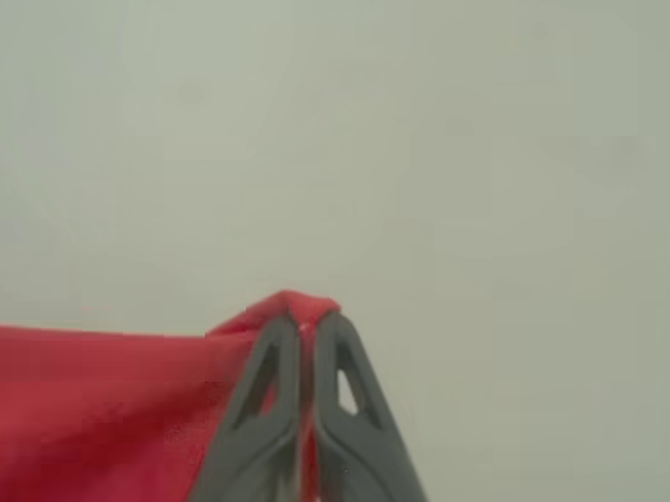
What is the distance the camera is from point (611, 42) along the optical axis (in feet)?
1.515

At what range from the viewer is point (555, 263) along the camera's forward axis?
18.13 inches

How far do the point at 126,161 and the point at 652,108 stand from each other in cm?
40.1

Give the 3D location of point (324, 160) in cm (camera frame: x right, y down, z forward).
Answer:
(-0.8, -6.9, 48.9)

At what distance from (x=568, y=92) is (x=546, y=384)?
212 millimetres

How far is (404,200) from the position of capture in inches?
18.86

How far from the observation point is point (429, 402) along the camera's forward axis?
47.8 centimetres

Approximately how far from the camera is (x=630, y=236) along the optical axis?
0.451m

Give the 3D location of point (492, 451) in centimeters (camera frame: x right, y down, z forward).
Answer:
(12.2, 15.4, 47.0)

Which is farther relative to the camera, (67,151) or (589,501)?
(67,151)

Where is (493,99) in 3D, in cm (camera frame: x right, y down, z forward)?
(11.4, -10.9, 46.7)

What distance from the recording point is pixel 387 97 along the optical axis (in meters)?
0.479

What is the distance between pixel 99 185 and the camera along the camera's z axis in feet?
1.715

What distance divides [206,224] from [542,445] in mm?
314

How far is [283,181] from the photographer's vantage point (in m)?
0.495

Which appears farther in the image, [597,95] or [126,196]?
[126,196]

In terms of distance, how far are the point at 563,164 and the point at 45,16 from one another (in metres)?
0.426

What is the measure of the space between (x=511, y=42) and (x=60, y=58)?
0.356 m

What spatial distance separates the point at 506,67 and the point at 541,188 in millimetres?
91

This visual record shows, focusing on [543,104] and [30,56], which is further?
[30,56]

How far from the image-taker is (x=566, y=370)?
18.10 inches
